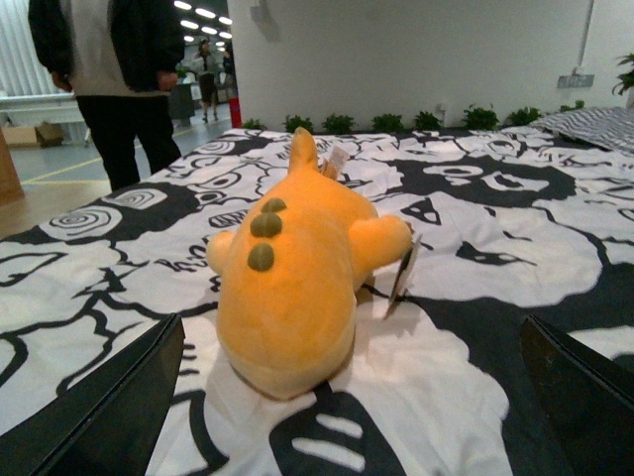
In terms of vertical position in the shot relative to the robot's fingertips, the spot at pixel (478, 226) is further up.
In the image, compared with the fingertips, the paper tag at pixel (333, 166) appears higher.
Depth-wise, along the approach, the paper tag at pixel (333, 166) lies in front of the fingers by 0.32 meters.
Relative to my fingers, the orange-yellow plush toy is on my left.
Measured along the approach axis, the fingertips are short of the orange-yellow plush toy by 0.15 meters.
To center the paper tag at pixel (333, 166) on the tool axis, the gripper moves 0.01 meters to the right and 0.07 meters down.
